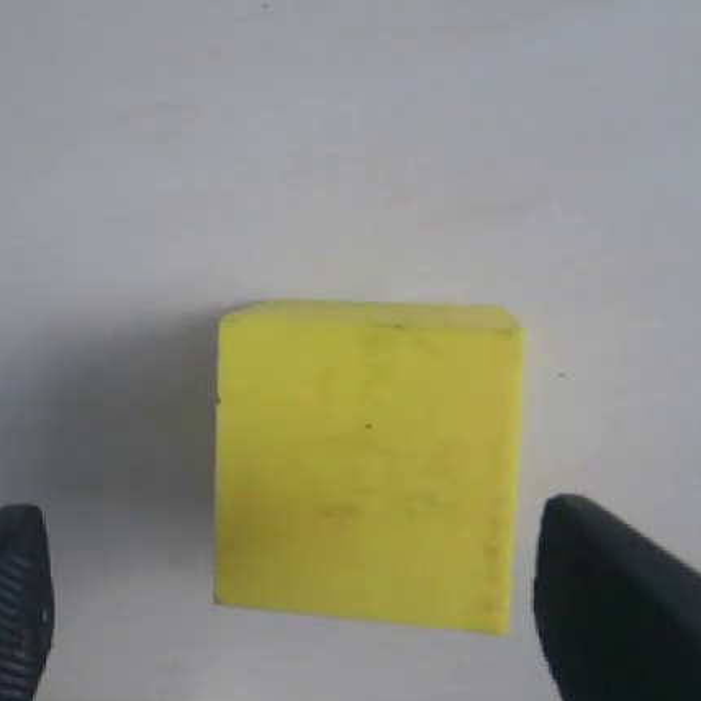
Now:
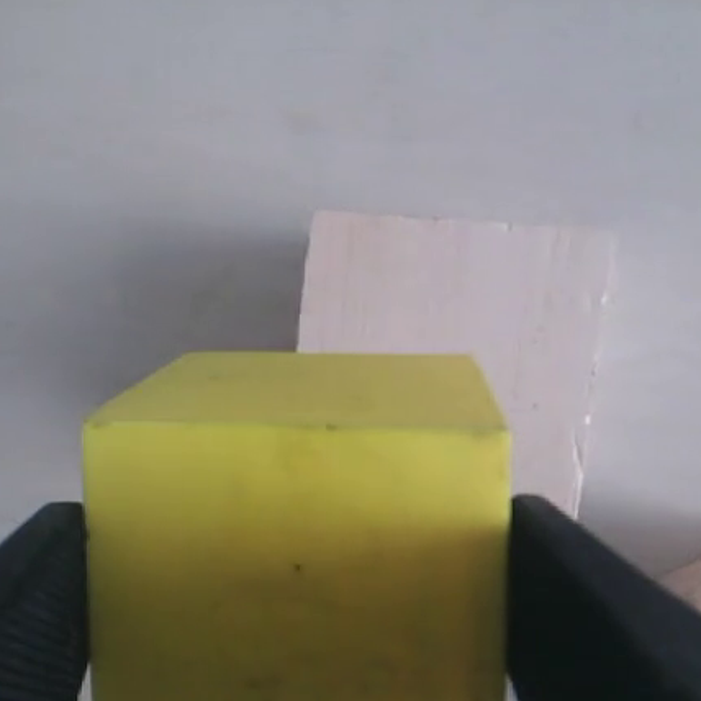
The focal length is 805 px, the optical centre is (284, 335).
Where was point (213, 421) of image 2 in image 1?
moved
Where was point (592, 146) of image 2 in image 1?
[136, 590]
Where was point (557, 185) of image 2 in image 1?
[117, 641]
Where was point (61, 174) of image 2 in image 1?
out of view
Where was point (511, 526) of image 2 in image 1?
on the gripper
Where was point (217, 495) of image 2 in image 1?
moved
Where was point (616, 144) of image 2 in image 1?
[159, 583]
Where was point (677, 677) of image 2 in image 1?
on the gripper
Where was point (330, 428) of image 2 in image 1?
moved
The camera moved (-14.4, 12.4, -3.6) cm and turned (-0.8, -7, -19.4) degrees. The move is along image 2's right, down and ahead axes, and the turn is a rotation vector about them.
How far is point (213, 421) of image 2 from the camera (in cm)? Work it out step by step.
In image 1: it moved, so can't triangulate
Depth by eye ≈ 10.2 cm
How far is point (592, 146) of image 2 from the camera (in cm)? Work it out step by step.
In image 1: (136, 590)
Lens distortion: small
With the camera's turn undone = (136, 590) rotated by (0.8, 7, 19.4) degrees = (162, 527)
Disparity in x = 162 − 592 = -430 px
Pixels from centre = 162 − 284 = -122 px
Depth = (focal length × move right − pixels from centre × move ahead) / disparity = (805 × (-14.4) − (-122) × (-3.6)) / (-430) = (-11592 − 439.2) / (-430) = -12031.2 / (-430) = 28.0 cm
